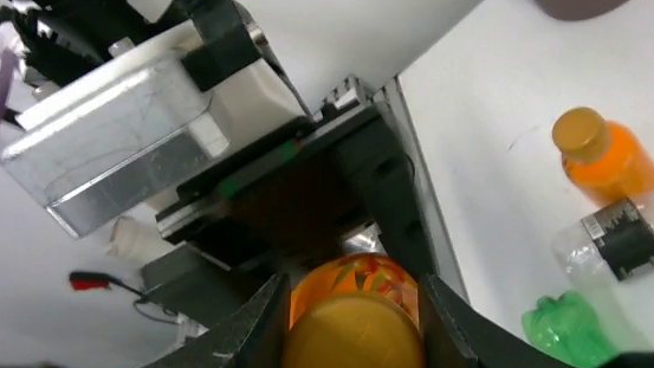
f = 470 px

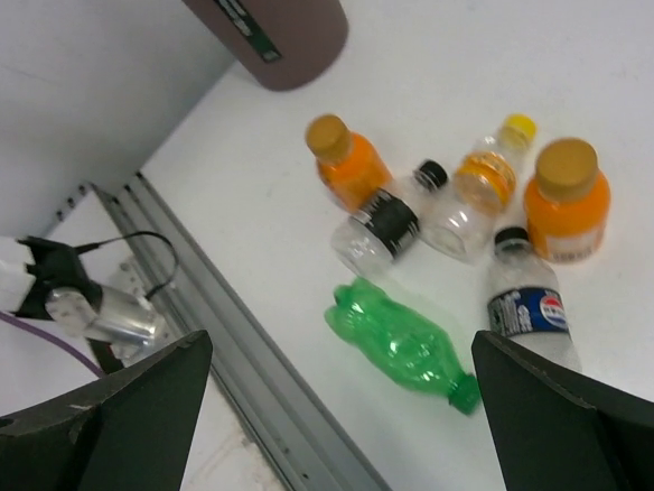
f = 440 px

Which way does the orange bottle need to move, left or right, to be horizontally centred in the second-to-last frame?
Left

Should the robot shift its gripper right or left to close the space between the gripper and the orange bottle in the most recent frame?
Right

